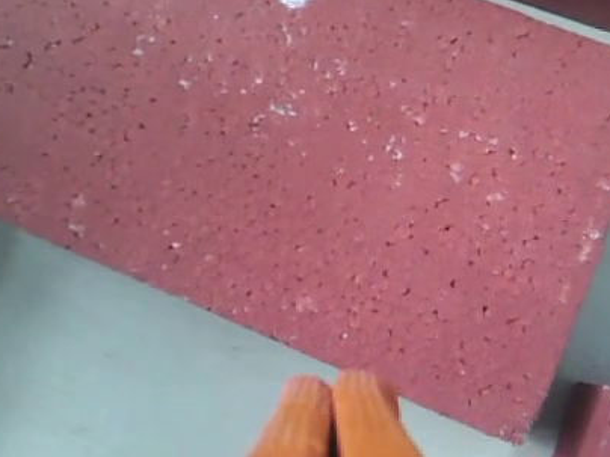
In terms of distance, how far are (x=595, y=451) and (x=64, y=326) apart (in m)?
0.18

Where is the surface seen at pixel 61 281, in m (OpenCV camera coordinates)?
(-0.087, 0.019, 0.272)

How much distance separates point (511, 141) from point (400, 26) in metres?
0.05

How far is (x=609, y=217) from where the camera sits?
0.21m

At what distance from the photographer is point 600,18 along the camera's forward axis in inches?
10.15

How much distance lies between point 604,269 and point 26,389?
0.20m

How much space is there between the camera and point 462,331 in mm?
207

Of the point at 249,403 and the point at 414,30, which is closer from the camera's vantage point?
the point at 414,30

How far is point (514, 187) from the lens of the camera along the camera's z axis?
212 millimetres

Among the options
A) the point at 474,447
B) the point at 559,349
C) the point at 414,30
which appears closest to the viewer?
the point at 559,349

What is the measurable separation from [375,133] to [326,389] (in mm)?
124

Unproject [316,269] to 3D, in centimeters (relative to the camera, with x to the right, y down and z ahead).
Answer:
(0.3, 1.2, 21.4)

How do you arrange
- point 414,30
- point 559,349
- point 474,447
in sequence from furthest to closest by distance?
point 474,447 > point 414,30 > point 559,349

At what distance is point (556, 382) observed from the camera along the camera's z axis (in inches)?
9.67

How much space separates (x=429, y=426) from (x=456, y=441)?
1.0 centimetres

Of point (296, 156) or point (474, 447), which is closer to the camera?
point (296, 156)

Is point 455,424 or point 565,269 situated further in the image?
point 455,424

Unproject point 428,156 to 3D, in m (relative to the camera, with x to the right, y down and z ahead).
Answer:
(0.036, -0.021, 0.216)

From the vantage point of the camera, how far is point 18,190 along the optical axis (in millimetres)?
228

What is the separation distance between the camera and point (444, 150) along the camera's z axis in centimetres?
21.6

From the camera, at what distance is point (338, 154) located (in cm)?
21.9

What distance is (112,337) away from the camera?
0.872 ft

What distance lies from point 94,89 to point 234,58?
0.144ft
